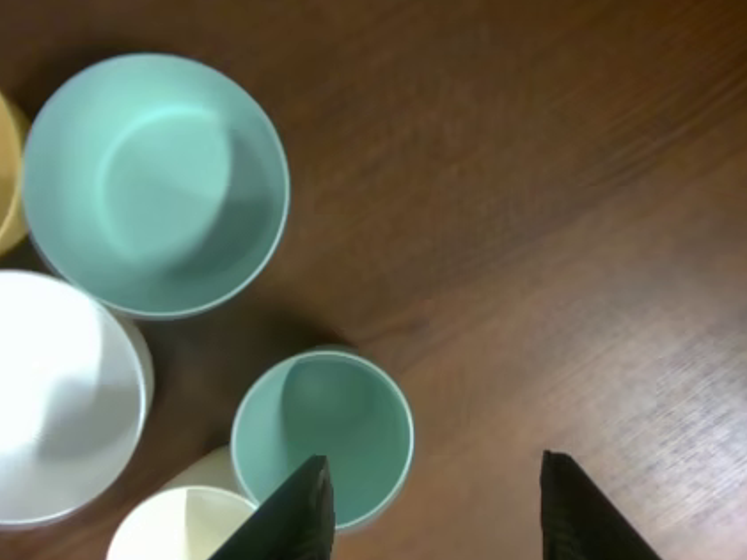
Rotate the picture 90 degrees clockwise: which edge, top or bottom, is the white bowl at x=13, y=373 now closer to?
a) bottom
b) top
b)
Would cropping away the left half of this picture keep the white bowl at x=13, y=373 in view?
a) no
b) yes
a)
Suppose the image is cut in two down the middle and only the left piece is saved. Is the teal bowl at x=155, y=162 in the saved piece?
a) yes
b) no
a)
